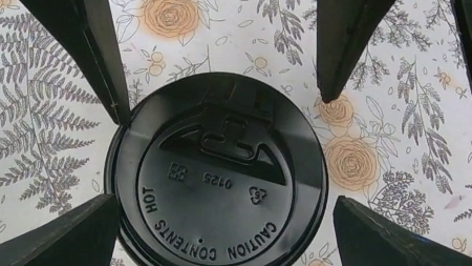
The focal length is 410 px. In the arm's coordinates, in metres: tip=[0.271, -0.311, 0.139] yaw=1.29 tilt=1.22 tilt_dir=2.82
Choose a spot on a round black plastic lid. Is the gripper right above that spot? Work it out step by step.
Round black plastic lid: pixel (215, 170)
Spot straight below the gripper: (225, 207)
Gap right in the image ≈ -0.004 m
Gap up in the image ≈ 0.013 m
Image right, in the arm's axes = (cos(yaw), sin(yaw)) = (cos(1.29), sin(1.29)) = (0.277, 0.961)
Image up, in the arm's axes = (-sin(yaw), cos(yaw)) = (-0.961, 0.277)
Move = gap right × image right + gap up × image up = -0.004 × (0.277, 0.961) + 0.013 × (-0.961, 0.277) = (-0.014, 0.000) m
Target = tip + move = (0.271, -0.311) + (-0.014, 0.000) = (0.257, -0.311) m
Length of the move = √((-0.014)² + 0.000²) = 0.014 m
Lined up (within 0.02 m)? 0.014 < 0.02, so yes
